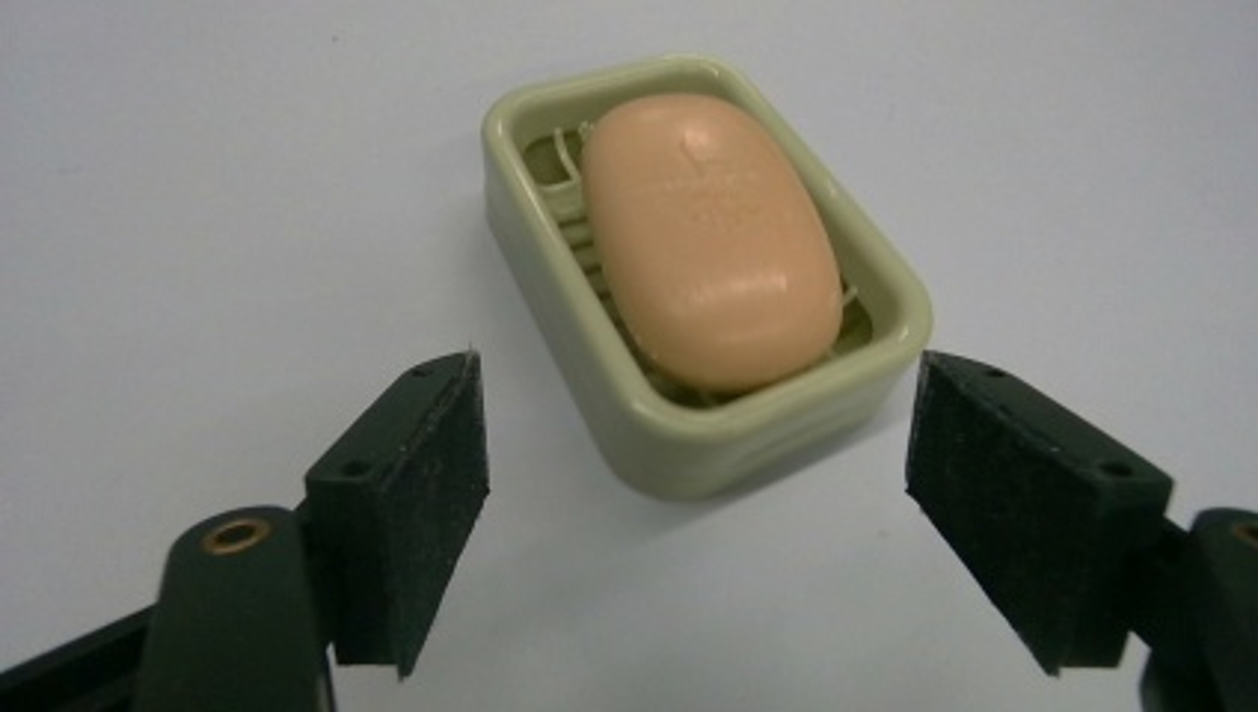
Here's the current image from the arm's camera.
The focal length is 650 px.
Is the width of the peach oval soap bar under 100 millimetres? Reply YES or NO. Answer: YES.
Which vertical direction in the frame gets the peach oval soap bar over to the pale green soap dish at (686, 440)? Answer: down
